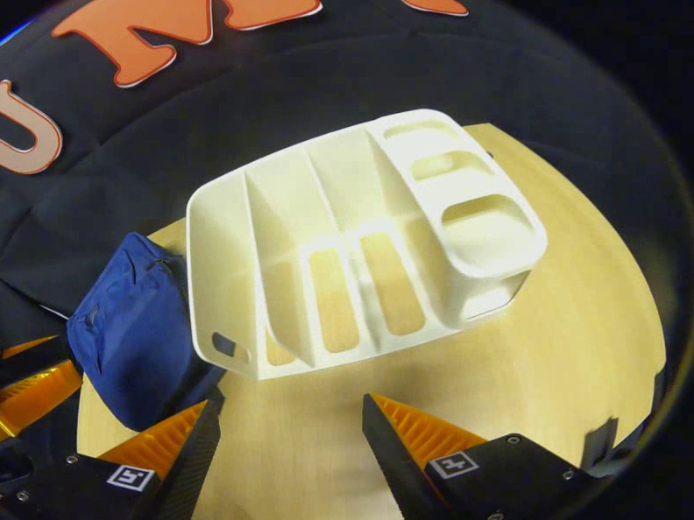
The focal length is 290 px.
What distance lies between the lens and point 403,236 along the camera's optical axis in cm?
42.0

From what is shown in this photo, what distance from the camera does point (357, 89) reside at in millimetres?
461

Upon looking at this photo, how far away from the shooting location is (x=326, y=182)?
380 mm

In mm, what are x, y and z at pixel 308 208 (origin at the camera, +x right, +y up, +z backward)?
(-54, 85, -405)

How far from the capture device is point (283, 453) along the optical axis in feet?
0.875

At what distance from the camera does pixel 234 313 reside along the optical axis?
14.34 inches

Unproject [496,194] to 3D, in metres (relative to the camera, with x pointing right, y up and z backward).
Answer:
(0.149, 0.073, -0.239)

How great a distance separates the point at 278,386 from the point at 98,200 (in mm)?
618

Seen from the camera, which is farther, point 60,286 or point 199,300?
point 60,286

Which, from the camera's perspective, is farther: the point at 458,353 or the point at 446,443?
the point at 458,353

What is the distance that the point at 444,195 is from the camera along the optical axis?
0.260m

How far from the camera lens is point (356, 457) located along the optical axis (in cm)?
25.1

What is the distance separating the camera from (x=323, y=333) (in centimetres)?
36.6

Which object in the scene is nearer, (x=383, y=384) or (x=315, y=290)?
(x=383, y=384)

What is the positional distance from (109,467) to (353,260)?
0.408 m

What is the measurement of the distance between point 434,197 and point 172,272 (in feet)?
1.335

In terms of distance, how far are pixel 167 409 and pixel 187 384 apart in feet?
0.186
